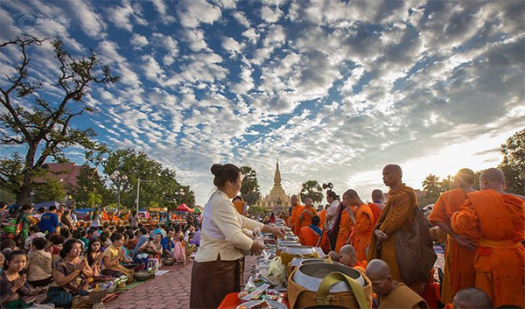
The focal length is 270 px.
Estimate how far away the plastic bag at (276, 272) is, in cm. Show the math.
Edge pixels: (275, 256), (275, 284)
Real span: about 22.9 cm
Apparent span = 284 - 256 = 28 px
Distance from the camera = focal length * real span / apparent span = 270 * 22.9 / 28 = 220.8 cm
